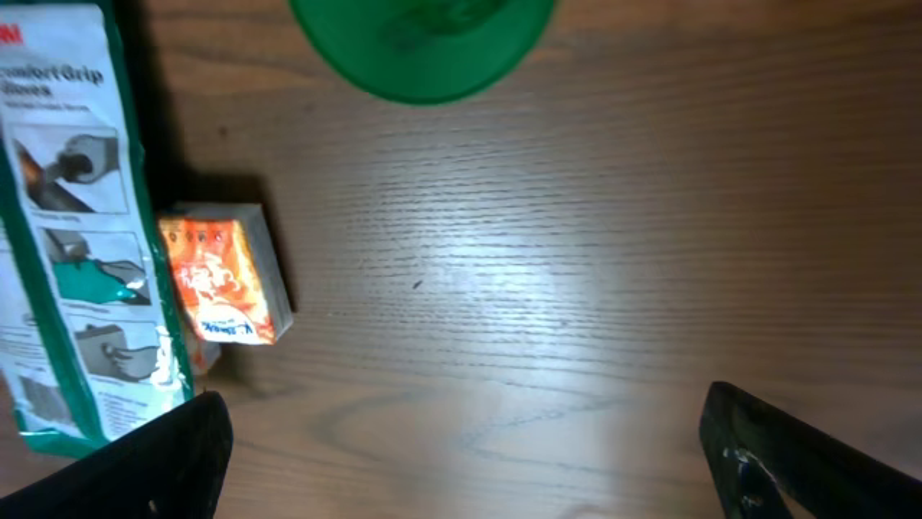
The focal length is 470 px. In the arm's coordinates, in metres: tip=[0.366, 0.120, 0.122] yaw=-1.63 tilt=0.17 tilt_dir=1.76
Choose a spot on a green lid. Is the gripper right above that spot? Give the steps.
Green lid: pixel (421, 51)
Where the gripper would land: (506, 201)
Offset right in the picture ≈ -0.017 m
Offset up in the picture ≈ 0.068 m
Picture right, in the arm's axes = (cos(yaw), sin(yaw)) = (cos(-1.63), sin(-1.63)) = (-0.059, -0.998)
Picture up, in the arm's axes = (-sin(yaw), cos(yaw)) = (0.998, -0.059)
Move = offset right * picture right + offset up * picture up = -0.017 * (-0.059, -0.998) + 0.068 * (0.998, -0.059) = (0.069, 0.013) m
Goal = tip + move = (0.366, 0.120) + (0.069, 0.013) = (0.435, 0.133) m
Distance to move = sqrt(0.069^2 + 0.013^2) = 0.070 m
Lined up (within 0.02 m)? 0.070 >= 0.02, so no
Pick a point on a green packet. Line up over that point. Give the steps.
Green packet: pixel (94, 361)
Where the gripper would land: (506, 201)
Offset right in the picture ≈ -0.215 m
Offset up in the picture ≈ -0.089 m
Picture right, in the arm's axes = (cos(yaw), sin(yaw)) = (cos(-1.63), sin(-1.63)) = (-0.059, -0.998)
Picture up, in the arm's axes = (-sin(yaw), cos(yaw)) = (0.998, -0.059)
Move = offset right * picture right + offset up * picture up = -0.215 * (-0.059, -0.998) + (-0.089) * (0.998, -0.059) = (-0.076, 0.220) m
Goal = tip + move = (0.366, 0.120) + (-0.076, 0.220) = (0.290, 0.340) m
Distance to move = sqrt((-0.076)^2 + 0.220^2) = 0.233 m
Lined up already (within 0.02 m)? 0.233 >= 0.02, so no
